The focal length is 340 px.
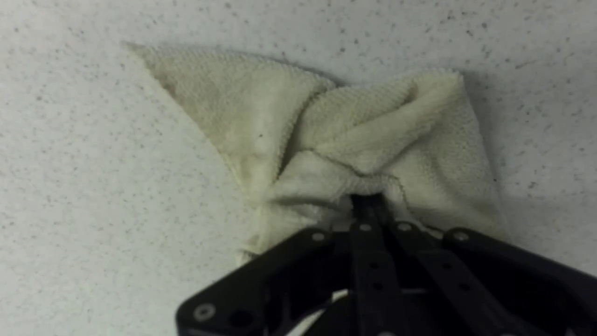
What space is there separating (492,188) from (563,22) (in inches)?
2.89

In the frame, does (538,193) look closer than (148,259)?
Yes

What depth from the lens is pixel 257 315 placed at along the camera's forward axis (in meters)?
0.09

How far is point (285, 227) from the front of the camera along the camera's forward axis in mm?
148

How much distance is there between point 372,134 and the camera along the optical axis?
14.3 cm

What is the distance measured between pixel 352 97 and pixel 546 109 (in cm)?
8.8

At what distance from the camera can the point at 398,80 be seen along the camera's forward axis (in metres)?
0.14

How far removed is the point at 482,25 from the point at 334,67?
0.202ft

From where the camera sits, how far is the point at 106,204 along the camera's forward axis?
189mm

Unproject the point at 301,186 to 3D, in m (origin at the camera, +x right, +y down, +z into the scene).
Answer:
(0.000, 0.008, 0.149)

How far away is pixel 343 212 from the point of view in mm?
154

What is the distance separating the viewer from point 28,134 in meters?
0.17

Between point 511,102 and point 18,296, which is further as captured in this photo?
point 18,296

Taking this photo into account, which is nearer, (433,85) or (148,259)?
(433,85)

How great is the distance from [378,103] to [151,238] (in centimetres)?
14.7

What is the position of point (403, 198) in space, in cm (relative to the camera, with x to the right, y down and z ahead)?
(4.7, 1.3, 15.5)

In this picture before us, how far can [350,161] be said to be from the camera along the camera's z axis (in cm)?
14.8
